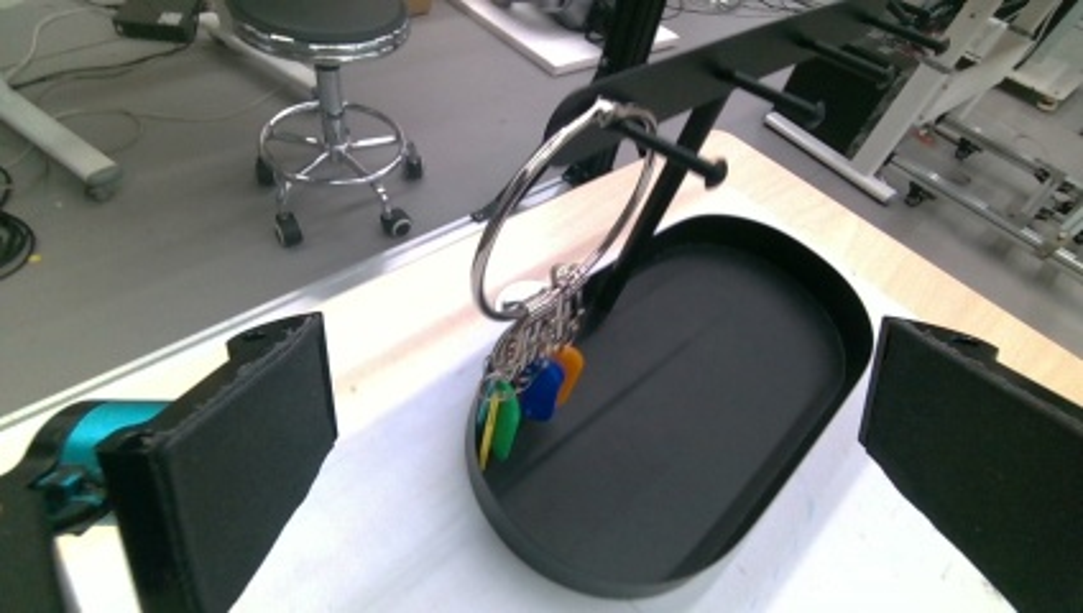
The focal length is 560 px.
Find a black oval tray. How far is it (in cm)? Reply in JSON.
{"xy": [634, 486], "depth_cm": 28.6}
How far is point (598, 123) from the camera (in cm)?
16.1
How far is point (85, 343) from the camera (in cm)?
96.0
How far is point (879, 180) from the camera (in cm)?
179.4
